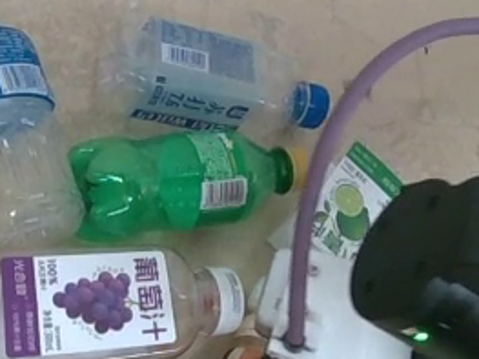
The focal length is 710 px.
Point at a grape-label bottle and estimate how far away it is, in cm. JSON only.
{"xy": [71, 305], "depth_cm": 37.4}
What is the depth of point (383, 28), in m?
0.623
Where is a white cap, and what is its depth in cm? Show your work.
Position in the image: (224, 277)
Edges: (223, 269), (230, 332)
Size in the image = √((230 − 223)² + (332 − 269)²) = 63 px
Physical size ≈ 3.7 cm
Distance = focal length × physical size ÷ size in the image = 710 × 3.7 ÷ 63 = 41.7 cm
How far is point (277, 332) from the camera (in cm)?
31.5
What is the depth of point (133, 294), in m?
0.389
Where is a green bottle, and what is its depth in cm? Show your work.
Position in the image: (173, 181)
Edges: (185, 133), (196, 227)
Size in the image = √((196 − 185)² + (227 − 133)²) = 95 px
Physical size ≈ 5.6 cm
Distance = focal length × physical size ÷ size in the image = 710 × 5.6 ÷ 95 = 41.9 cm
